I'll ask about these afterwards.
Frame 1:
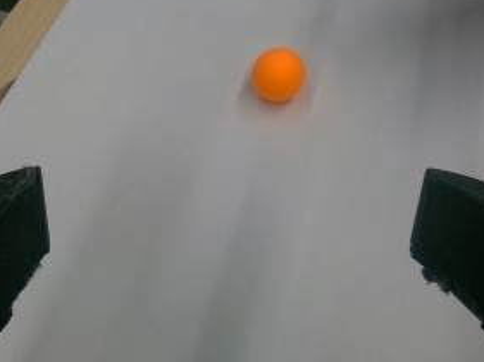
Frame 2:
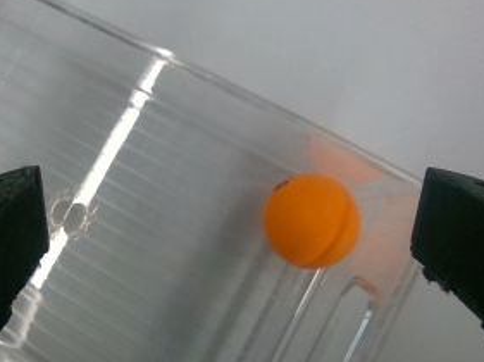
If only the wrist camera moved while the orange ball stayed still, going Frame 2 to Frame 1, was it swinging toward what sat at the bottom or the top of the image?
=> The bottom.
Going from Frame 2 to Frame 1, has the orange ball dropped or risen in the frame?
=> Risen.
